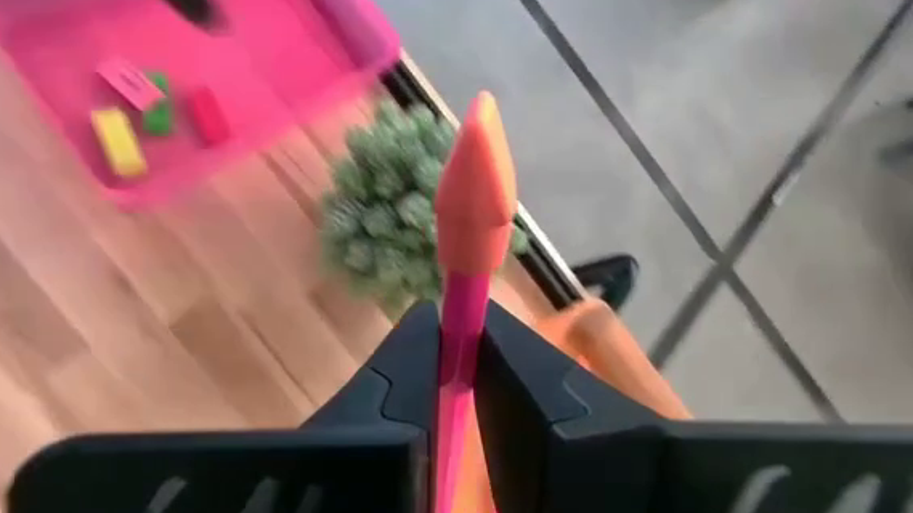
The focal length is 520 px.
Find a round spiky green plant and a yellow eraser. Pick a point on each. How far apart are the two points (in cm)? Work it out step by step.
Round spiky green plant: at (379, 215), depth ≈ 32.7 cm
Yellow eraser: at (113, 127), depth ≈ 37.8 cm
Difference across the image ≈ 20.9 cm
Depth difference = 37.8 - 32.7 = 5.1 cm
Distance = √(difference across the image² + depth difference²) = √(20.9² + 5.1²) = 21.5 cm
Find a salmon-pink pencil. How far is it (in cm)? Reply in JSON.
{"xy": [475, 199], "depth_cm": 7.5}
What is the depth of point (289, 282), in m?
0.41
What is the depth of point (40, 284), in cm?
34.4
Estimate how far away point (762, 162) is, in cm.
227.1
